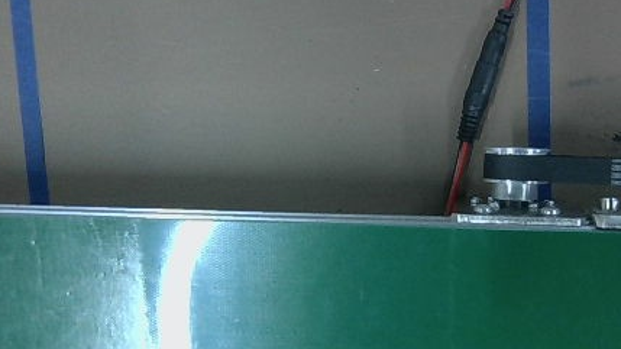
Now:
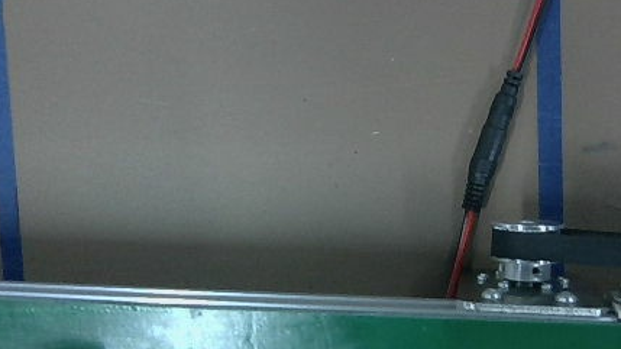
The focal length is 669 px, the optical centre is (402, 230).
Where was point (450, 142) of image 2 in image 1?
[446, 78]
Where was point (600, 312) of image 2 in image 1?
[580, 221]
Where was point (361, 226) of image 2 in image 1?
[363, 158]
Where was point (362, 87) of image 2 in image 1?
[363, 27]
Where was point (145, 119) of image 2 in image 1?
[161, 59]
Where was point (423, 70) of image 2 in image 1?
[420, 10]
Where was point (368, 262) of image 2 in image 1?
[370, 192]
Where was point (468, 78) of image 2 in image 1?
[462, 18]
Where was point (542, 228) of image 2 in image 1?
[529, 151]
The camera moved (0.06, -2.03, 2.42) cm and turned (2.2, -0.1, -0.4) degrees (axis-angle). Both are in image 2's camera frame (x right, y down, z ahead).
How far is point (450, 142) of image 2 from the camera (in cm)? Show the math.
Match in image 1: (446, 78)
Lens distortion: small
Without the rotation = (446, 78) rotated by (-2.2, 0.1, 0.4) degrees = (448, 105)
Disparity in y = 105 − 142 = -37 px
Pixels from centre = 105 − 230 = -125 px
Depth = (focal length × move down − pixels from centre × move ahead) ÷ disparity = (669 × (-2.03) − (-125) × 2.42) ÷ (-37) = (-1358.07 − (-302.5)) ÷ (-37) = -1055.57 ÷ (-37) = 28.5 cm
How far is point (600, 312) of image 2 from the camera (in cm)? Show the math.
Match in image 1: (580, 221)
Lens distortion: small
Without the rotation = (580, 221) rotated by (-2.2, 0.1, 0.4) degrees = (581, 248)
Disparity in y = 248 − 312 = -64 px
Pixels from centre = 248 − 230 = 18 px
Depth = (focal length × move down − pixels from centre × move ahead) ÷ disparity = (669 × (-2.03) − 18 × 2.42) ÷ (-64) = (-1358.07 − 43.56) ÷ (-64) = -1401.63 ÷ (-64) = 21.9 cm
